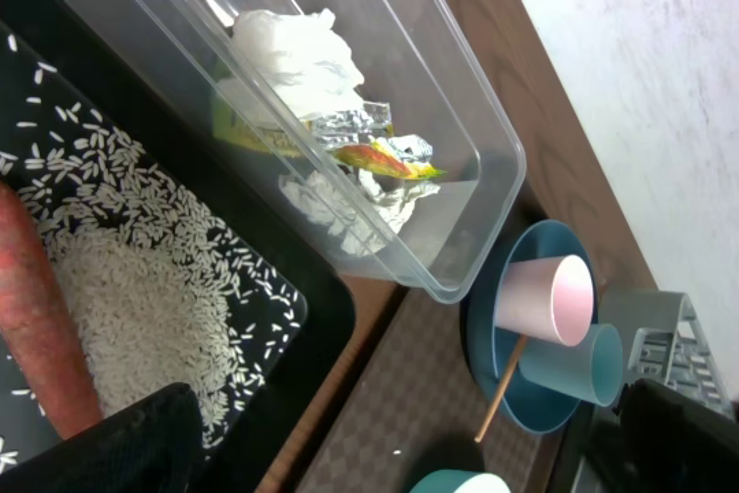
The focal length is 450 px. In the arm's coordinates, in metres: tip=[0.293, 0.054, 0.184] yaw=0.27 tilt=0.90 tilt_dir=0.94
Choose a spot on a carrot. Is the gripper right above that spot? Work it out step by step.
Carrot: pixel (10, 274)
Spot straight below the gripper: (147, 322)
Offset right in the image ≈ -0.056 m
Offset up in the image ≈ 0.026 m
Image right, in the arm's axes = (cos(yaw), sin(yaw)) = (cos(0.27), sin(0.27)) = (0.964, 0.267)
Image up, in the arm's axes = (-sin(yaw), cos(yaw)) = (-0.267, 0.964)
Move = offset right · image right + offset up · image up = -0.056 · (0.964, 0.267) + 0.026 · (-0.267, 0.964) = (-0.061, 0.010) m
Target = tip + move = (0.293, 0.054) + (-0.061, 0.010) = (0.232, 0.064) m
Distance to move = √((-0.061)² + 0.010²) = 0.062 m
Lined up (within 0.02 m)? 0.062 ≥ 0.02, so no
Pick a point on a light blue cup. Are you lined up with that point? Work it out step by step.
Light blue cup: pixel (578, 370)
Spot straight below the gripper: (147, 322)
Offset right in the image ≈ 0.326 m
Offset up in the image ≈ -0.060 m
Image right, in the arm's axes = (cos(yaw), sin(yaw)) = (cos(0.27), sin(0.27)) = (0.964, 0.267)
Image up, in the arm's axes = (-sin(yaw), cos(yaw)) = (-0.267, 0.964)
Move = offset right · image right + offset up · image up = 0.326 · (0.964, 0.267) + (-0.060) · (-0.267, 0.964) = (0.330, 0.029) m
Target = tip + move = (0.293, 0.054) + (0.330, 0.029) = (0.623, 0.083) m
Distance to move = √(0.330² + 0.029²) = 0.331 m
Lined up (within 0.02 m)? 0.331 ≥ 0.02, so no
